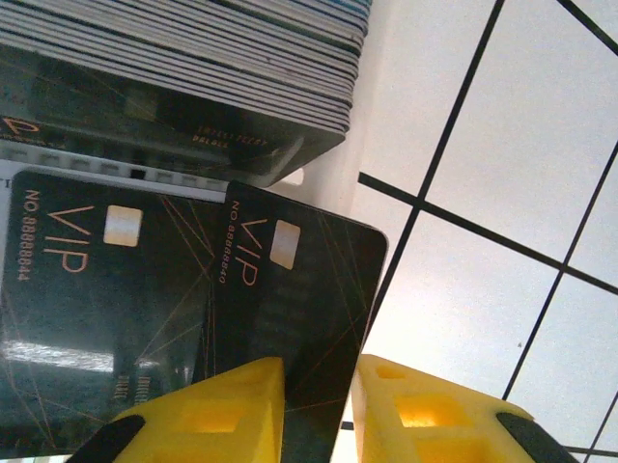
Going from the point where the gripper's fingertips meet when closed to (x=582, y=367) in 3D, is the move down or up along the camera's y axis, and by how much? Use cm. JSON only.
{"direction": "down", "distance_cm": 4.3}

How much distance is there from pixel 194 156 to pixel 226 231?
2.4 cm

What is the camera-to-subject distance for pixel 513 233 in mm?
176

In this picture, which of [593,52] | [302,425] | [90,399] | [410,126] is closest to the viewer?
[302,425]

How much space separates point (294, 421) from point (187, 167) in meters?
0.07

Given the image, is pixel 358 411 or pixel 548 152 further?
pixel 548 152

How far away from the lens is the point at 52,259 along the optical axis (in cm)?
10.1

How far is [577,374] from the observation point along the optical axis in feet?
0.73

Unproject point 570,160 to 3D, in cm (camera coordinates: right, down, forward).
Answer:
(12.4, -3.6, 17.9)

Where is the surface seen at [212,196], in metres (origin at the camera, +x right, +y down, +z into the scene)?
(-0.029, -0.012, 0.115)

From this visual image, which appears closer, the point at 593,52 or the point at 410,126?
the point at 410,126

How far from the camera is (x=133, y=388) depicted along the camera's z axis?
0.12 meters

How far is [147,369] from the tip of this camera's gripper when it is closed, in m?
0.06

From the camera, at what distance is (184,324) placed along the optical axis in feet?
0.38

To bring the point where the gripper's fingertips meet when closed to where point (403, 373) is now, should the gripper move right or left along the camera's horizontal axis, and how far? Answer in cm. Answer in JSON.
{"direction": "right", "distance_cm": 1.7}

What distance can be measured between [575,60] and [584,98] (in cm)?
1.8

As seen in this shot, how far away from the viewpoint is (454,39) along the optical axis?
0.14 meters

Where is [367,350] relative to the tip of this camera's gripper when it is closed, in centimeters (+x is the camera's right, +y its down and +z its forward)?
(2.3, 1.4, 6.8)

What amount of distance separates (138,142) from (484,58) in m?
0.13

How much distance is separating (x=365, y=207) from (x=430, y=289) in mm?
51

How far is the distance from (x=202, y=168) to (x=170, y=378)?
2.61 inches

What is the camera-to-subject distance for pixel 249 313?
101 millimetres

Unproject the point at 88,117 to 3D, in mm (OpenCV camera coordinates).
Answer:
(-45, -24, 78)

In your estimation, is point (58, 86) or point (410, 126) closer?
point (58, 86)

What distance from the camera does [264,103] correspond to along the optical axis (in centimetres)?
6.8

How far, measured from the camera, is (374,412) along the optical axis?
64 millimetres

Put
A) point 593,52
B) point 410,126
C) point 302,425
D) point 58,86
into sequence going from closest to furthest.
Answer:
point 58,86 < point 302,425 < point 410,126 < point 593,52
